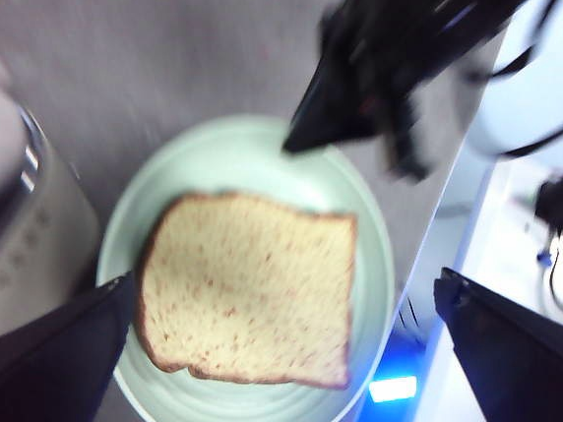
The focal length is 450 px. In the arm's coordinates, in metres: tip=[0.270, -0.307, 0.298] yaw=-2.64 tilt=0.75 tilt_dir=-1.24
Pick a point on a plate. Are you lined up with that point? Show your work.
Plate: at (180, 404)
Going straight down, the gripper lands at: (238, 344)
Gap right in the picture: about -0.024 m
Gap up in the picture: about -0.028 m
Picture right, in the arm's axes = (cos(yaw), sin(yaw)) = (cos(-2.64), sin(-2.64)) = (-0.877, -0.481)
Picture up, in the arm's axes = (-sin(yaw), cos(yaw)) = (0.481, -0.877)
Move = gap right * picture right + gap up * picture up = -0.024 * (-0.877, -0.481) + (-0.028) * (0.481, -0.877) = (0.008, 0.036) m
Goal = tip + move = (0.270, -0.307) + (0.008, 0.036) = (0.278, -0.271) m
Length of the move = sqrt(0.008^2 + 0.036^2) = 0.037 m
Lined up (within 0.02 m)? 0.037 >= 0.02, so no
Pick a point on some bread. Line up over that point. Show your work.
Bread: at (246, 274)
Going straight down, the gripper lands at: (238, 344)
Gap right in the picture: about -0.003 m
Gap up in the picture: about 0.034 m
Picture right, in the arm's axes = (cos(yaw), sin(yaw)) = (cos(-2.64), sin(-2.64)) = (-0.877, -0.481)
Picture up, in the arm's axes = (-sin(yaw), cos(yaw)) = (0.481, -0.877)
Move = gap right * picture right + gap up * picture up = -0.003 * (-0.877, -0.481) + 0.034 * (0.481, -0.877) = (0.019, -0.028) m
Goal = tip + move = (0.270, -0.307) + (0.019, -0.028) = (0.289, -0.335) m
Length of the move = sqrt(0.019^2 + (-0.028)^2) = 0.034 m
Lined up before the move (within 0.02 m)? 0.034 >= 0.02, so no
